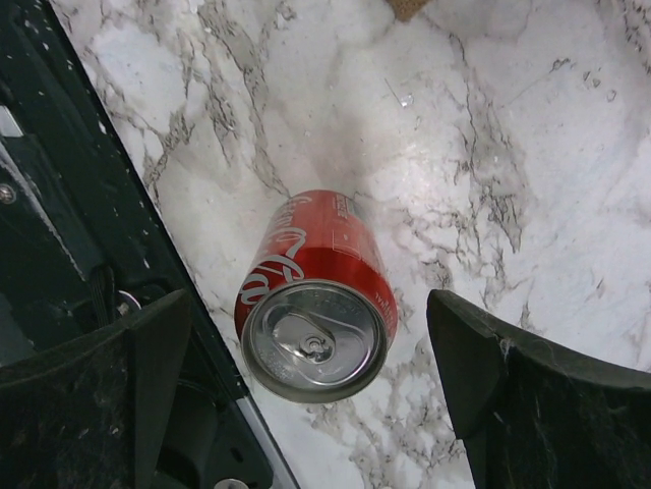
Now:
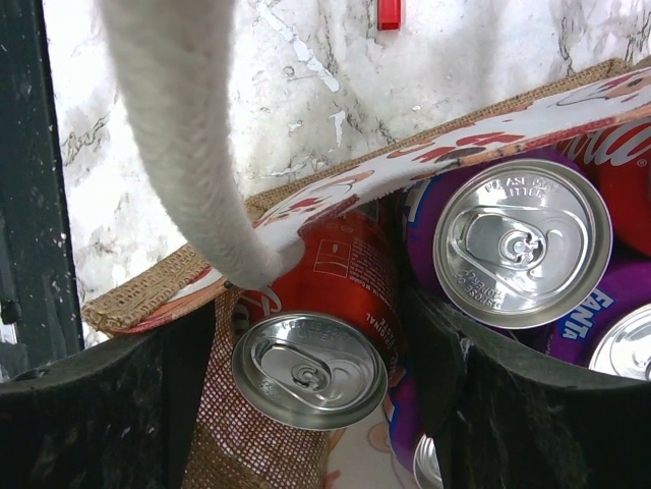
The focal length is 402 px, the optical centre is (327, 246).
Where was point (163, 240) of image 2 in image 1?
out of view
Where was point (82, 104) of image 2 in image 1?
out of view
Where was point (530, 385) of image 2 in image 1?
on the gripper
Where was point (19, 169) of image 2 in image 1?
out of view
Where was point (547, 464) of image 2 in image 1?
on the gripper
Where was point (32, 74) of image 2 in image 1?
out of view
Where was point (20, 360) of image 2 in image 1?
[36, 152]
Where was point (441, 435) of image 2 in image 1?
on the gripper
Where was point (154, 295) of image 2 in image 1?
out of view
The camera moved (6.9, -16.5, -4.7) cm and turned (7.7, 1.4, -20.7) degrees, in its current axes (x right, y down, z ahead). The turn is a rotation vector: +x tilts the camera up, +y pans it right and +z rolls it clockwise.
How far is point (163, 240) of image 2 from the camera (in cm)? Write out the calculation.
In image 1: out of view, so can't triangulate
Estimated depth ≈ 25.7 cm
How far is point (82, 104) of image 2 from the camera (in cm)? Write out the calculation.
In image 1: out of view, so can't triangulate
Estimated depth ≈ 24.2 cm
